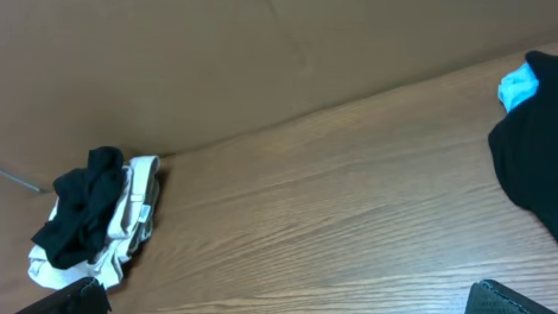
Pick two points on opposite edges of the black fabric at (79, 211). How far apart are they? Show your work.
Physical size ≈ 25.6 cm
Edges: (58, 268), (104, 148)
Size in the image = √((104 - 58)² + (268 - 148)²) = 129 px
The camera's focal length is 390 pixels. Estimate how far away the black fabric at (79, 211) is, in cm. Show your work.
Distance = focal length × physical size / size in the image = 390 × 25.6 / 129 = 77.4 cm
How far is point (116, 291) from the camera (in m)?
0.80
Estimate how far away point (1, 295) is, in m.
0.94
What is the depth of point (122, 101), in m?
0.80
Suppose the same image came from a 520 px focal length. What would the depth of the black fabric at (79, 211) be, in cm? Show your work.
Distance = focal length × physical size / size in the image = 520 × 25.6 / 129 = 103.2 cm
